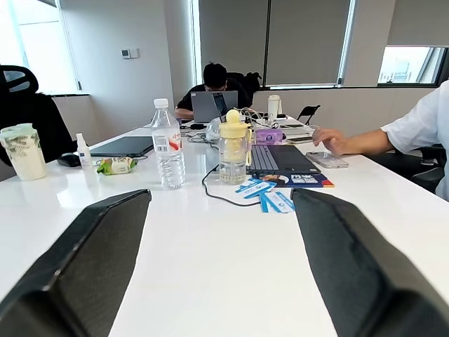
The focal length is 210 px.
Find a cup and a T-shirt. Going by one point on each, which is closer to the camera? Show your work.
Cup: pixel (19, 140), depth ≈ 64.4 cm
T-shirt: pixel (424, 126), depth ≈ 71.6 cm
Compare the depths: 64.4 < 71.6
Closer: cup
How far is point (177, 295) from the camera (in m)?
0.29
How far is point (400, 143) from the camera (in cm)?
80.3
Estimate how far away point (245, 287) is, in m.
0.29
